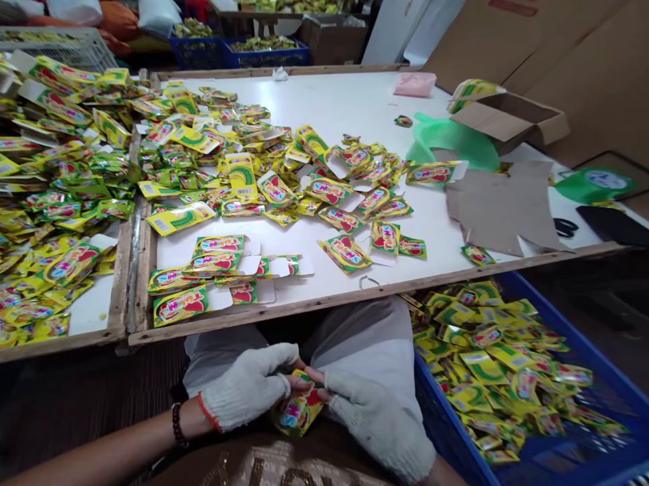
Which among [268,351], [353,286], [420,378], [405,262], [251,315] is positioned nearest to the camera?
[268,351]

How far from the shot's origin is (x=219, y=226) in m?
0.417

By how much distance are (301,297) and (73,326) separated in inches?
14.48

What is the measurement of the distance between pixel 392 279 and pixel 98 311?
0.518 meters

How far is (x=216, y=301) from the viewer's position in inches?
12.16

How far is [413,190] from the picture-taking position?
59.5cm

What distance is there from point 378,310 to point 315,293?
20.8 cm

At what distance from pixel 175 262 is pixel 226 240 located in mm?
111

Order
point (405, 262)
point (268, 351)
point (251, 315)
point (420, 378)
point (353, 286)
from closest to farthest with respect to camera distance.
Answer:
point (268, 351)
point (251, 315)
point (353, 286)
point (405, 262)
point (420, 378)

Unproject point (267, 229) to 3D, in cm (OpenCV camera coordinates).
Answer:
(-12.4, -3.8, 43.9)

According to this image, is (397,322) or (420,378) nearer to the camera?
(397,322)

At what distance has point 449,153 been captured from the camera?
0.715 m

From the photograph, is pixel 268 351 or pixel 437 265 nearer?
pixel 268 351

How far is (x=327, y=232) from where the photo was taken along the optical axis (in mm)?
463

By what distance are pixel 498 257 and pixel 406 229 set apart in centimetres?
19.6

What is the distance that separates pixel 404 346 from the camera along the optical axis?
47.1cm

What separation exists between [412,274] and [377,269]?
0.228 ft

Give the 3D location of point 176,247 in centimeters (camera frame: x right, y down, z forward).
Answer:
(-29.5, 1.4, 37.3)

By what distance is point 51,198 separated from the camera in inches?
11.88

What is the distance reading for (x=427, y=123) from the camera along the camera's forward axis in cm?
61.5

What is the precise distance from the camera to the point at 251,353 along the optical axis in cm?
26.0

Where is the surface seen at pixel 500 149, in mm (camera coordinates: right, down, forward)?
(451, -327, 666)
